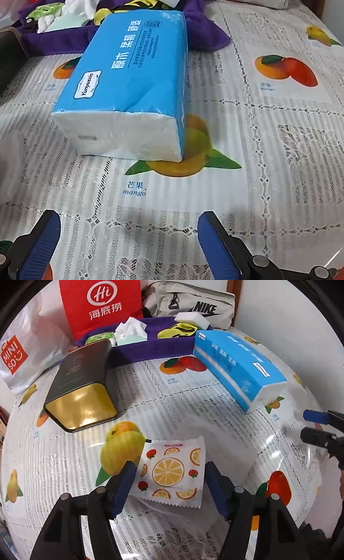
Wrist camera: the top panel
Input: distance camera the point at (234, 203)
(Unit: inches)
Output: I'd say 6.2 in.
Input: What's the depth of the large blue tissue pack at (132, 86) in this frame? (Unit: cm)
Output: 14.7 cm, roughly.
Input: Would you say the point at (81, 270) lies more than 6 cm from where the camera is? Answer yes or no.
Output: yes
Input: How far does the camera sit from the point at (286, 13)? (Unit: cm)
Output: Maybe 35.7 cm.
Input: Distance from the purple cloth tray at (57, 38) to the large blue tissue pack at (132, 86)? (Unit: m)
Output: approx 0.202 m
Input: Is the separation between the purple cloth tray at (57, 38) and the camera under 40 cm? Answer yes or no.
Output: yes
